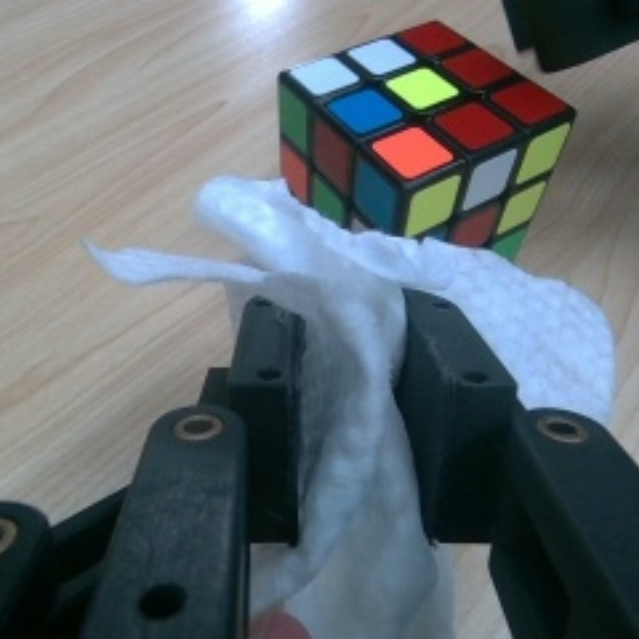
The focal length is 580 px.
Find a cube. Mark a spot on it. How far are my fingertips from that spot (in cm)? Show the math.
Where the fingertips would meet: pixel (342, 358), depth ≈ 11.4 cm
Cube: pixel (422, 134), depth ≈ 13.7 cm
Ahead = object depth - fingertip depth = 13.7 - 11.4 = 2.3 cm
Right of the fingertips ≈ 2.1 cm
Down from the fingertips ≈ -5.2 cm
Straight-line distance = √(ahead² + right² + down²) = √(2.3² + 2.1² + (-5.2)²) = 6.1 cm
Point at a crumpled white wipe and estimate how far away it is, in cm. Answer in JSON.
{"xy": [352, 288], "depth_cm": 8.6}
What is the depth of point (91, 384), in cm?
16.4
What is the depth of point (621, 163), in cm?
21.8
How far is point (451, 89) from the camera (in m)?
0.148
